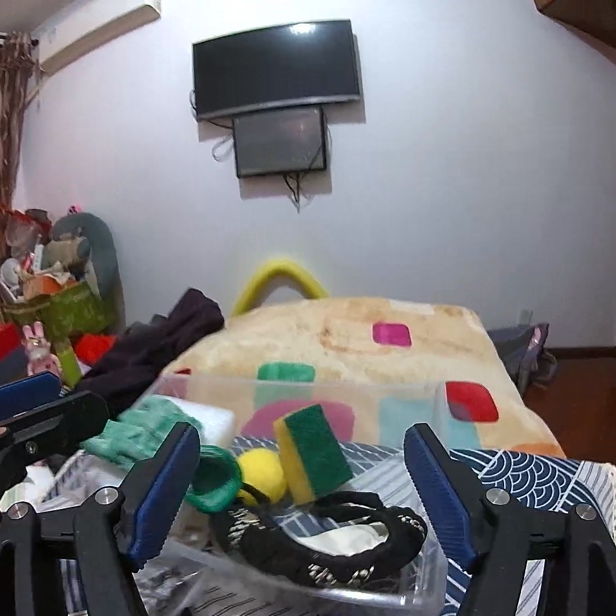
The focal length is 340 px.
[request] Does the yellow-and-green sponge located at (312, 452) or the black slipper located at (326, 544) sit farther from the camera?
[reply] Looks like the yellow-and-green sponge.
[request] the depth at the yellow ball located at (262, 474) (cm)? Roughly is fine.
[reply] Maybe 23 centimetres.
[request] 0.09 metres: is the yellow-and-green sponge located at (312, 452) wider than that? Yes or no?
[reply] No
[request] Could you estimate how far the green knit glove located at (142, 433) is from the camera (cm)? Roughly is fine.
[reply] The depth is 20 centimetres.
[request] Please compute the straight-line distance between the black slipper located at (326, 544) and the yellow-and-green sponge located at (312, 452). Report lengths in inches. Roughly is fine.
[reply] ~4 inches
